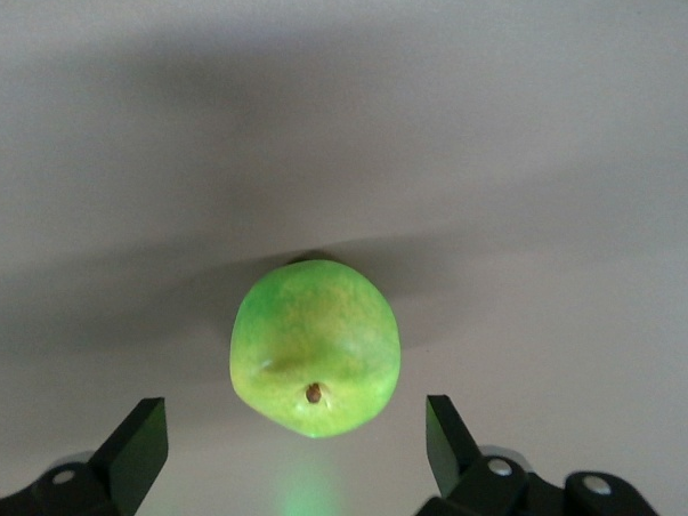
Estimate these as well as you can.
Estimate how far the apple at column 315, row 347 sits to the left or right of the gripper tips.
Answer: The left/right gap between the gripper fingers and the apple at column 315, row 347 measures 0.7 cm to the right.
Along the direction of approach, how far does the apple at column 315, row 347 lie ahead of the tips?
Answer: The apple at column 315, row 347 lies ahead of the gripper tips, along the gripper axis, by 1.8 cm.
